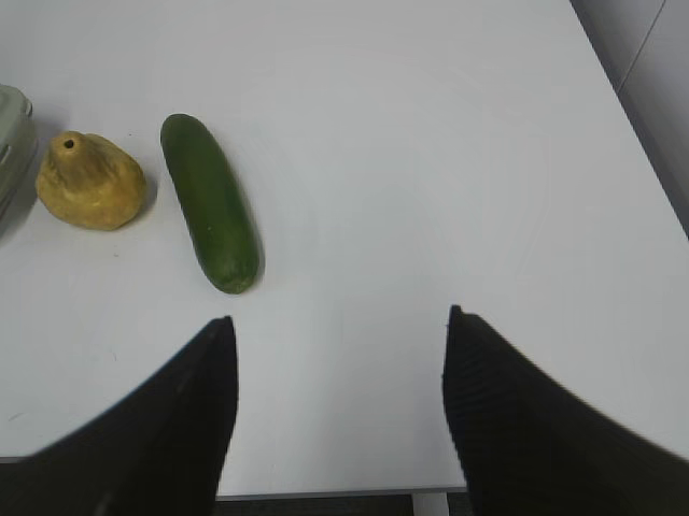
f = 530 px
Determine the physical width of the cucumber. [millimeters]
about 45 mm
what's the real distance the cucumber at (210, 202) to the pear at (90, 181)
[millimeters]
about 78 mm
